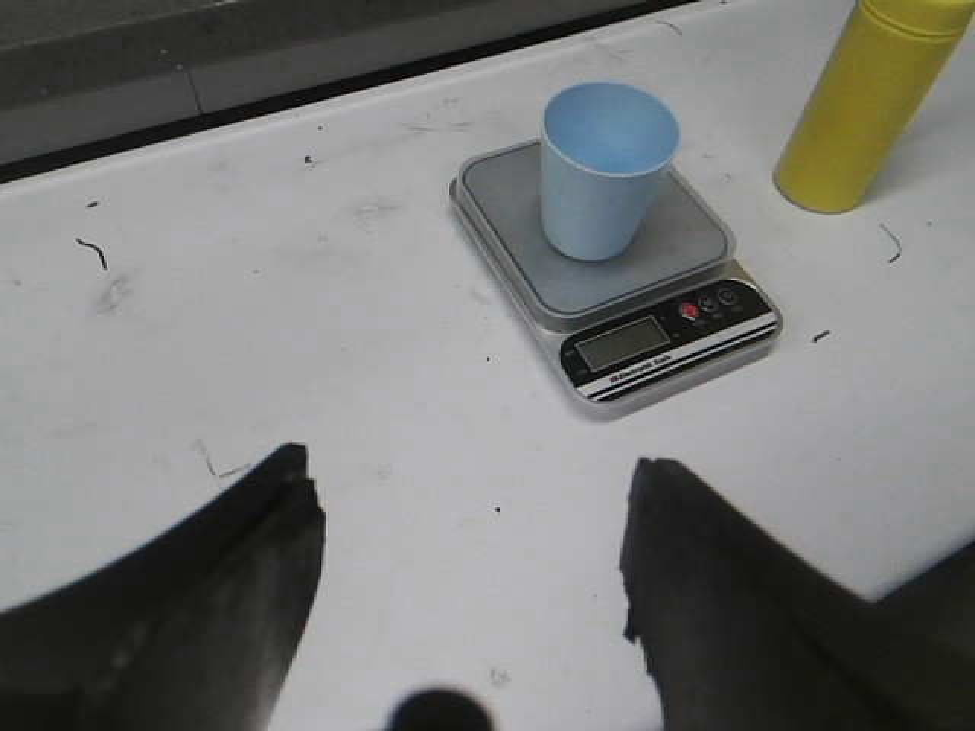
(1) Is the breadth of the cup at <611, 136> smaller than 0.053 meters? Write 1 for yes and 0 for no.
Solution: 0
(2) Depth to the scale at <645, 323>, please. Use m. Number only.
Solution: 0.450
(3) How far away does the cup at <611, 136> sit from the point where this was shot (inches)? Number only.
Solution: 17.4
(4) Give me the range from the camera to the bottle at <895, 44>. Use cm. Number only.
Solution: 43.9
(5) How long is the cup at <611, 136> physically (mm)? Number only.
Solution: 98
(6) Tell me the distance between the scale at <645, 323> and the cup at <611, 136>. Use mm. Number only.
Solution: 113
